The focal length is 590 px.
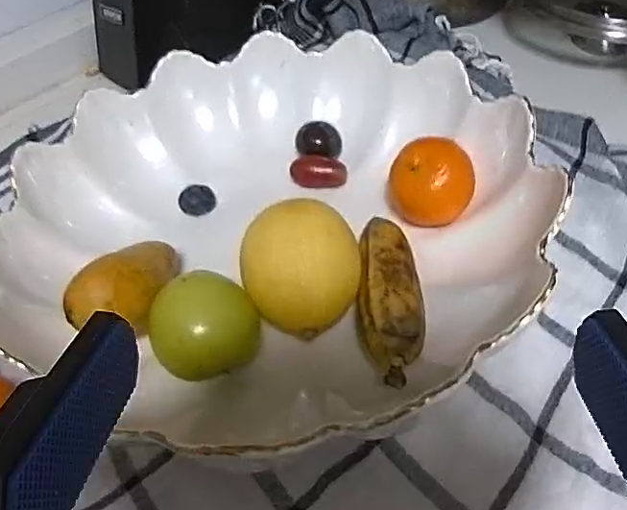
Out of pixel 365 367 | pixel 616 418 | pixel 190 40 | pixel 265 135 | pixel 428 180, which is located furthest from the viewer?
pixel 190 40

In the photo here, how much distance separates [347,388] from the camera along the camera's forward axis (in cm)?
25.4

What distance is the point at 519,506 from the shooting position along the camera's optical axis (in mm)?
214

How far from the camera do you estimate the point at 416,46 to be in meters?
0.47

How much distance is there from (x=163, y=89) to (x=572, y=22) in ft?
1.02

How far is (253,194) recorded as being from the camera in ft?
1.17

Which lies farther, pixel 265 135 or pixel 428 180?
pixel 265 135

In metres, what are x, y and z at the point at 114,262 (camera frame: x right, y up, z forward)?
(-0.092, -0.006, 0.265)

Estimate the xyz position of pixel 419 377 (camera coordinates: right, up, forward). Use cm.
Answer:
(4.1, -4.9, 22.9)

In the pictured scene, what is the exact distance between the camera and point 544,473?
22.2 centimetres

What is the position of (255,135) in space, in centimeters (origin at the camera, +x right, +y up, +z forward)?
(-3.7, 7.6, 37.4)

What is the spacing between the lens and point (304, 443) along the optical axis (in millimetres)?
183

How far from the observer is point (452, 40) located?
0.47 meters

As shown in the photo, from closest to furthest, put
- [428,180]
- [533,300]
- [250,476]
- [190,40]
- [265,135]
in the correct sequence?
[533,300] → [250,476] → [428,180] → [265,135] → [190,40]

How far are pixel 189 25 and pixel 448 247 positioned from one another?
297 mm

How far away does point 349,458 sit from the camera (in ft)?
0.79

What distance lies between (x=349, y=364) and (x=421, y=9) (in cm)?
34.0

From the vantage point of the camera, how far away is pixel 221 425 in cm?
24.4

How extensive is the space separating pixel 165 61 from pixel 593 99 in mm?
320

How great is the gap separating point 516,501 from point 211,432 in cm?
12.6

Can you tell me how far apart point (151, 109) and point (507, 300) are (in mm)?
247

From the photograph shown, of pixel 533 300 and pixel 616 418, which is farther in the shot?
pixel 533 300

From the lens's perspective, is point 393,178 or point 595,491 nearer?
point 595,491
